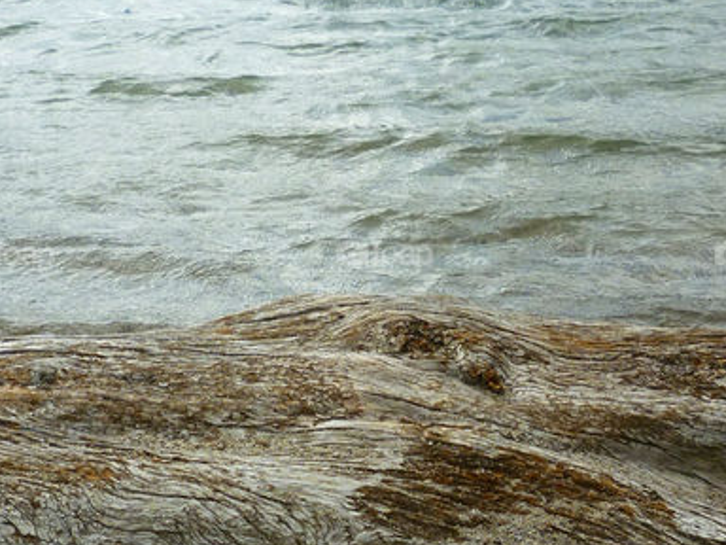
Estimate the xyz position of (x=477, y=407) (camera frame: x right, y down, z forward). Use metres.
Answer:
(0.31, 0.36, 3.46)

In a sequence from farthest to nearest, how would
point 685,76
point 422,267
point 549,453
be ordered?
point 685,76, point 422,267, point 549,453

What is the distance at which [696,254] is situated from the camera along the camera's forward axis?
6.90 m

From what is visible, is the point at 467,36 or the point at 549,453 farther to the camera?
the point at 467,36

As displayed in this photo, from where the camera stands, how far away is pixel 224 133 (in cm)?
924

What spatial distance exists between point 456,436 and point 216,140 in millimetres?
6024

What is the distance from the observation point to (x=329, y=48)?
12.0 meters

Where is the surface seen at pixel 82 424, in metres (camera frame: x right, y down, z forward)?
(-0.74, 0.40, 3.38)

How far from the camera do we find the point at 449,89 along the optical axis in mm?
10508

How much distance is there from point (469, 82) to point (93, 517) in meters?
8.16

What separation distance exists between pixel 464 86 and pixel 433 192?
9.36 feet

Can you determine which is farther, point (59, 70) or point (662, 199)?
point (59, 70)

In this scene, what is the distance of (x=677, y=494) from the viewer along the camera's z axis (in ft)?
10.8

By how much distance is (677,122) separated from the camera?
9.49 metres

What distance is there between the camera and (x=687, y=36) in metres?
12.3

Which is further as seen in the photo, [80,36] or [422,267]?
[80,36]

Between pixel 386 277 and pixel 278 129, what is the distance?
301 cm

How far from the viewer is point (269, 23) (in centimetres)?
1312

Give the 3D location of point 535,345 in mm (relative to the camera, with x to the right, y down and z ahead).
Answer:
(501, 213, 3768)

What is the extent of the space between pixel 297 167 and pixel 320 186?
428 mm

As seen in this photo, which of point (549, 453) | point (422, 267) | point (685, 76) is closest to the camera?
point (549, 453)

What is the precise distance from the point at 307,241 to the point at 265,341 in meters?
3.29

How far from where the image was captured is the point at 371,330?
3.76 meters
